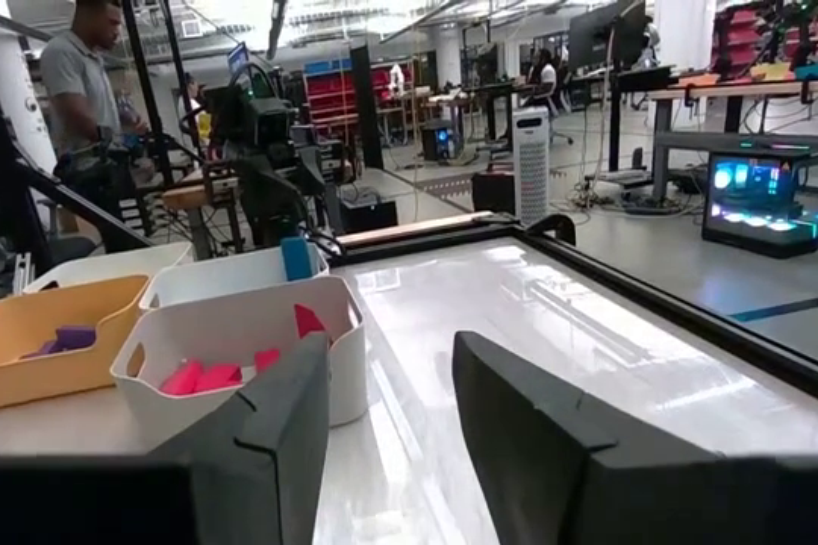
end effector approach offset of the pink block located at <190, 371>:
308 mm
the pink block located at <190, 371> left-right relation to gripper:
Left
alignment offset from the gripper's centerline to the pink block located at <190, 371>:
150 mm to the left; 193 mm down
